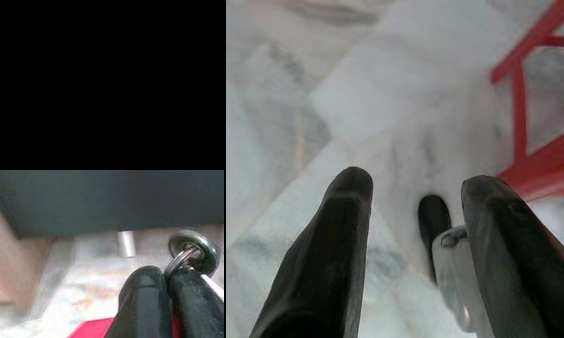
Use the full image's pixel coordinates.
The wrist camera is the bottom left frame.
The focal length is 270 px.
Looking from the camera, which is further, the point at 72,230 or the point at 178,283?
the point at 72,230

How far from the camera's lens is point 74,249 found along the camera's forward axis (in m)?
1.238

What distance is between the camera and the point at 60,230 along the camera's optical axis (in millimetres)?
951

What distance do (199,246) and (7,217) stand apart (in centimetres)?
92.4

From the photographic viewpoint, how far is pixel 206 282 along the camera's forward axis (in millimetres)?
76

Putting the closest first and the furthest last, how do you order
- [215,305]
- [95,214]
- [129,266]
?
[215,305]
[95,214]
[129,266]

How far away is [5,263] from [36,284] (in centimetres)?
20.2

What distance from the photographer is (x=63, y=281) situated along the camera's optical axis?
1.111 meters

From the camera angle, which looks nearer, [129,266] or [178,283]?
[178,283]

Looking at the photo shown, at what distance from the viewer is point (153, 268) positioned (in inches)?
3.23

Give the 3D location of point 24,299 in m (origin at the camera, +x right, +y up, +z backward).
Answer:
(-0.309, -0.162, -1.016)

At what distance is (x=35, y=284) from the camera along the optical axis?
109.9 centimetres

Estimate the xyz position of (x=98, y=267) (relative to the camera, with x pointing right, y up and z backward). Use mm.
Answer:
(-53, -54, -1134)

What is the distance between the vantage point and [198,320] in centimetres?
6.0

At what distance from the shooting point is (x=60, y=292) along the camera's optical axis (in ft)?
3.527

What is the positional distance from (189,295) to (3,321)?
1.066 m

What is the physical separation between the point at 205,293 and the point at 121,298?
23 millimetres
